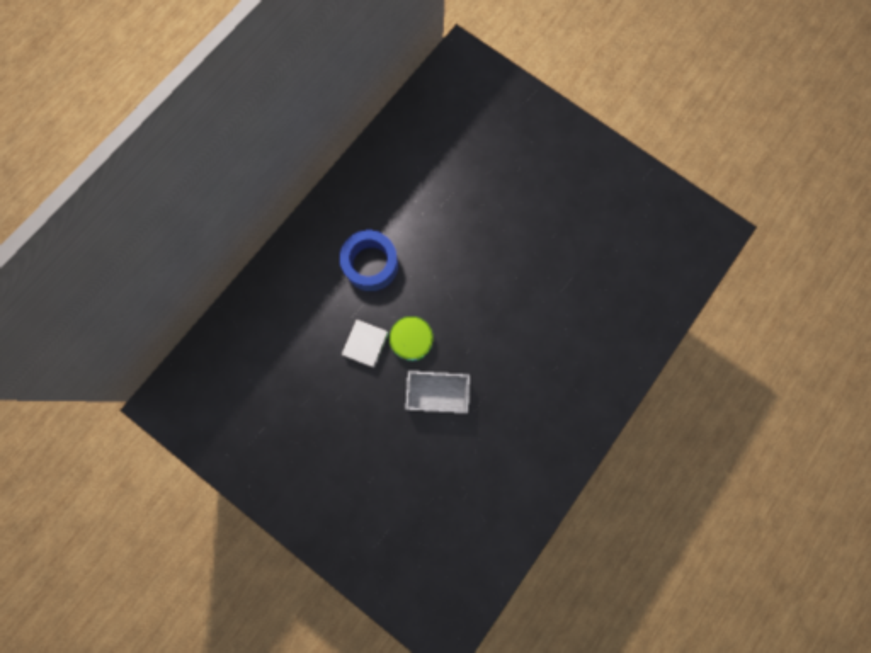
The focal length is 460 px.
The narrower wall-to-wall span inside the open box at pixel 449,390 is 0.062 metres.
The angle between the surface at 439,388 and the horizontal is 0°.
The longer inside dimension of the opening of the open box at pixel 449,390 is 0.107 metres.
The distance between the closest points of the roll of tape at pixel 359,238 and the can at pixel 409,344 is 0.079 metres.
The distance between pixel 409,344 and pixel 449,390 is 0.122 metres.
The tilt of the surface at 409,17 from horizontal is 90°.
